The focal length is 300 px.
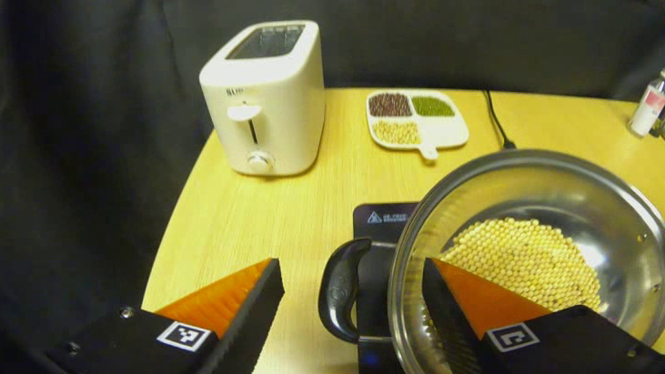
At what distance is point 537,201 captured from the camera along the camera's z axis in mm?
207

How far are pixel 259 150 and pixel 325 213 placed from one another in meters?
0.111

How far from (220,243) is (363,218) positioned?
0.162 m

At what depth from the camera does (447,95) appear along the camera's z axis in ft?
1.624

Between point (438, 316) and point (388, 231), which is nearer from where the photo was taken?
point (438, 316)

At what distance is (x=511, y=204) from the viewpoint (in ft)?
0.694

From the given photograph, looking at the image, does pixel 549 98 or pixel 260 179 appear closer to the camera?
pixel 260 179

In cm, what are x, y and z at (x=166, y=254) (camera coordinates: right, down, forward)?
(-19.2, 9.6, 29.1)

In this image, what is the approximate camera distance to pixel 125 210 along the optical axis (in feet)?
1.669

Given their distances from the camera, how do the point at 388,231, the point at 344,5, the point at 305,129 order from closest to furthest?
the point at 388,231 → the point at 305,129 → the point at 344,5

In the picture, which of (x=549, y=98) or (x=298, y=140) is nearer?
(x=298, y=140)

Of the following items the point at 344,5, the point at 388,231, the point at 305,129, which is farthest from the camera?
the point at 344,5

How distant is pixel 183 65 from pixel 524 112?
68.7cm

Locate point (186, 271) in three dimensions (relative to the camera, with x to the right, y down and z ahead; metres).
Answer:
(-0.159, 0.110, 0.278)

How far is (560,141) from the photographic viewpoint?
1.295ft

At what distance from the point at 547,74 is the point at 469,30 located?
0.748 feet

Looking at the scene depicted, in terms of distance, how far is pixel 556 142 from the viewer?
0.394 meters

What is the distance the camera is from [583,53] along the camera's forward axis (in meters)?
0.379

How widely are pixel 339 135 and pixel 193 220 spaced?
248 mm

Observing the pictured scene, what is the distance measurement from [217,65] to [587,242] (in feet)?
1.383

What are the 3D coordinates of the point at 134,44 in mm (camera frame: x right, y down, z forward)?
(-373, -270, 378)

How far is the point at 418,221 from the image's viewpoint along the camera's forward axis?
6.58 inches

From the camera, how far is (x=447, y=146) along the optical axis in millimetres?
390
